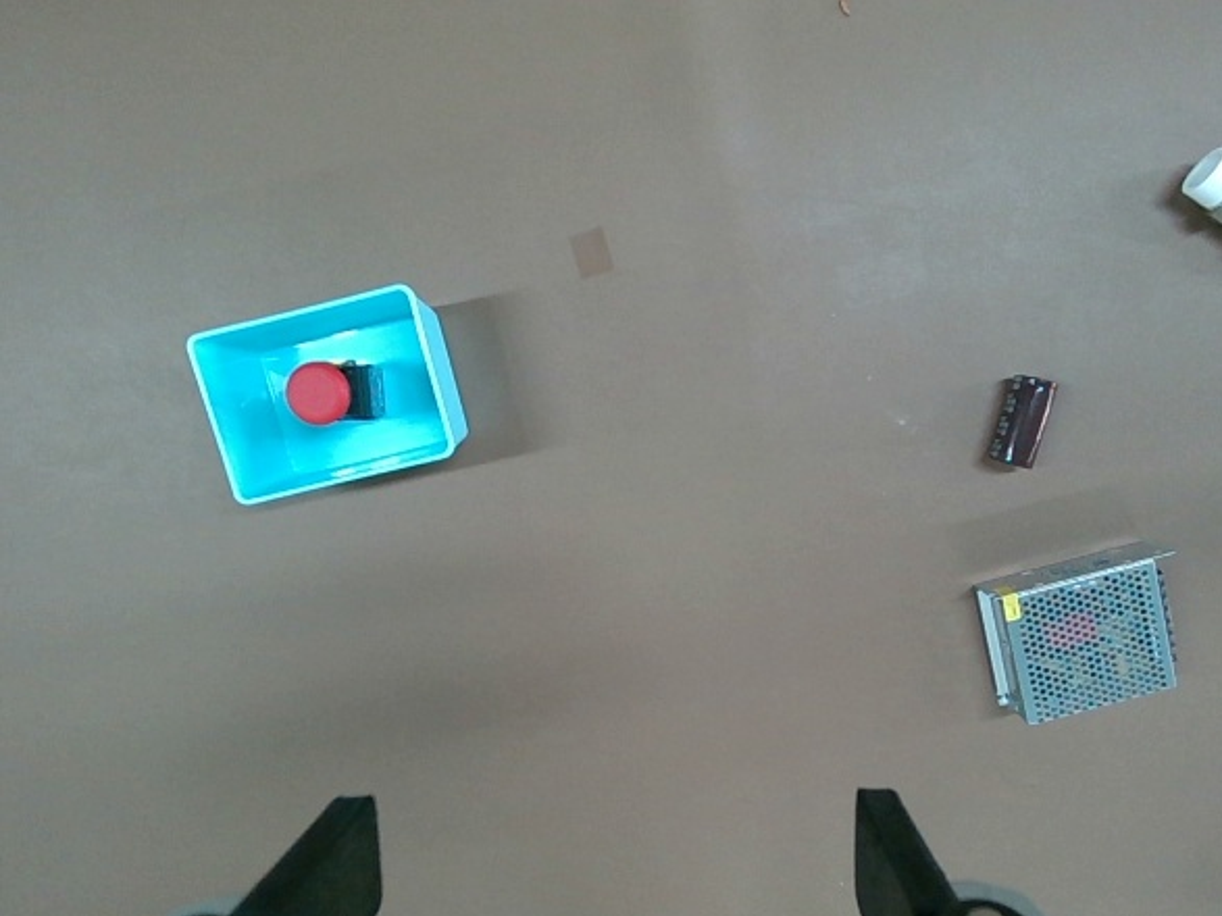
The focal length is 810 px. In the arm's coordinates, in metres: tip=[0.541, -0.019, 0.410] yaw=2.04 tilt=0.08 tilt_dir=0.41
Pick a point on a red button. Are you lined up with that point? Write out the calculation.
Red button: at (317, 388)
Going straight down, the gripper lands at: (661, 498)
Gap right in the picture ≈ -0.203 m
Gap up in the picture ≈ 0.084 m
Picture right, in the arm's axes = (cos(yaw), sin(yaw)) = (cos(2.04), sin(2.04)) = (-0.452, 0.892)
Picture up, in the arm's axes = (-sin(yaw), cos(yaw)) = (-0.892, -0.452)
Move = gap right × picture right + gap up × picture up = -0.203 × (-0.452, 0.892) + 0.084 × (-0.892, -0.452) = (0.017, -0.219) m
Goal = tip + move = (0.541, -0.019) + (0.017, -0.219) = (0.558, -0.238) m
Distance to move = √(0.017² + (-0.219)²) = 0.220 m
Lined up (within 0.02 m)? 0.220 ≥ 0.02, so no
